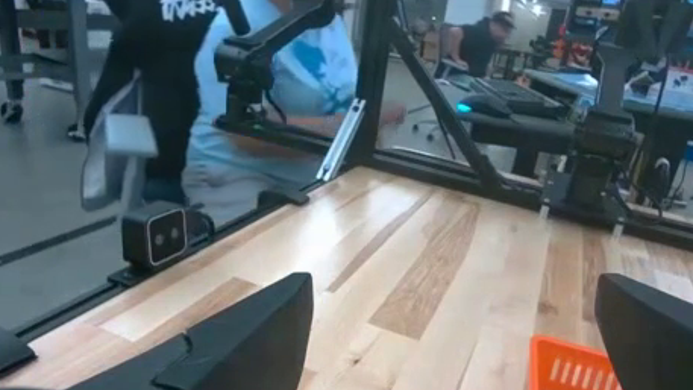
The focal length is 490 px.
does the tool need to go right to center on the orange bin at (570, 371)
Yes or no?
Yes
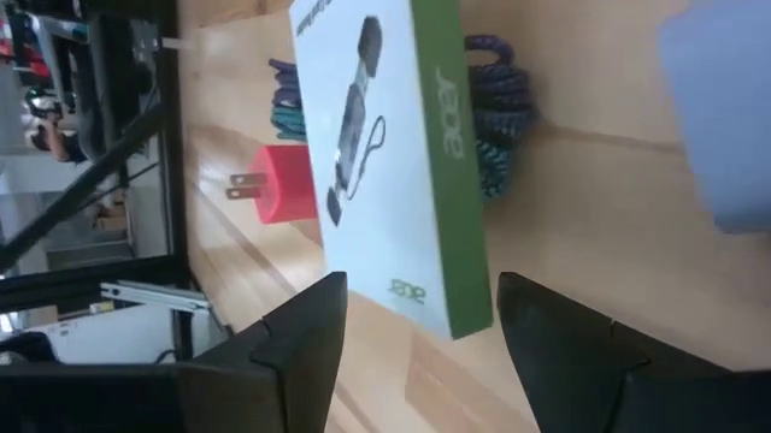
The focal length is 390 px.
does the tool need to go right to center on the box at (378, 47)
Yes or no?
No
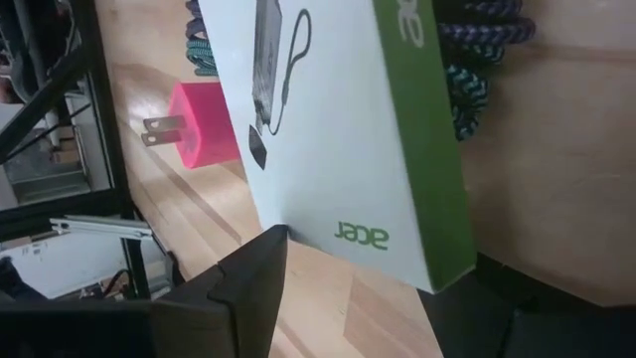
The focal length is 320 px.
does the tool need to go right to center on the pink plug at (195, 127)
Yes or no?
No
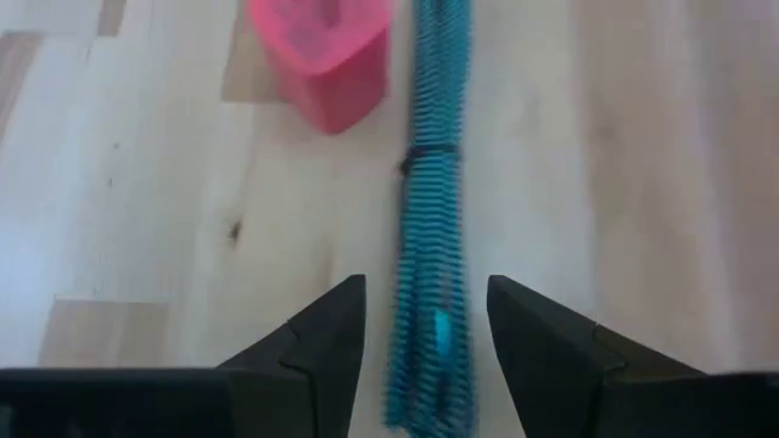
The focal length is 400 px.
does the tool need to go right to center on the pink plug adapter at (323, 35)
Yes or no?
No
